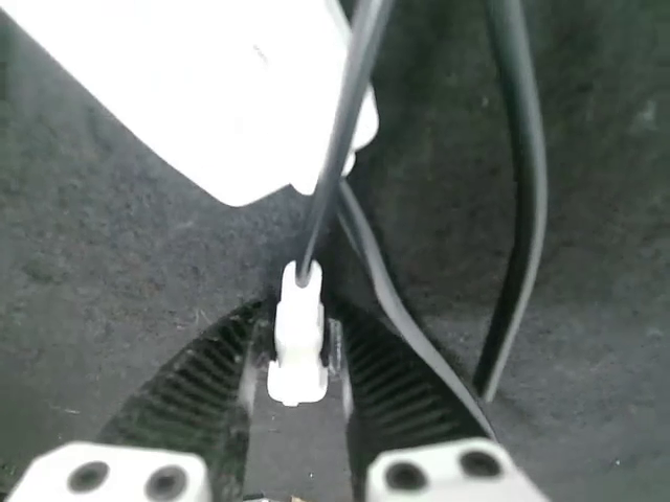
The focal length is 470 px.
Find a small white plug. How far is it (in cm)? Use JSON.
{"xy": [298, 335], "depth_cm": 11.3}
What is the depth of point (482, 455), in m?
0.08
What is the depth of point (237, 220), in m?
0.10
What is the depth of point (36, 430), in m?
0.19
